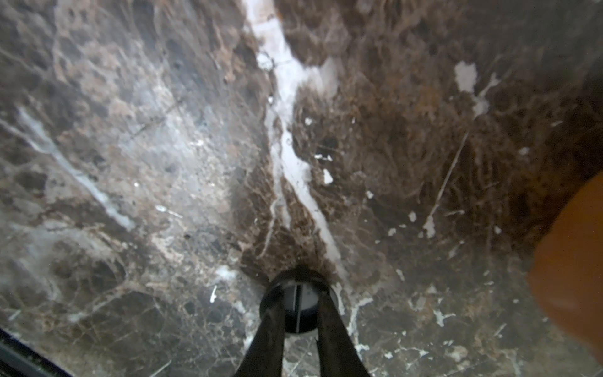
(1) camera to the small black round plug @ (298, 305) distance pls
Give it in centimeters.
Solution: It's about 9.8 centimeters away.
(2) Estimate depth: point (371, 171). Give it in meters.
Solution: Estimated at 0.082 meters.
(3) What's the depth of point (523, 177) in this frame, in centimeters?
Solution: About 8.9 centimeters from the camera.
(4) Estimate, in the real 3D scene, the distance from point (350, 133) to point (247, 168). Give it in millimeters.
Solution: About 40 millimeters.
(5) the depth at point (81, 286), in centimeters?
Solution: 9.1 centimeters or so.
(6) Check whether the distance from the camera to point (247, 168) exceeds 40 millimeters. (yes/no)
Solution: Yes.
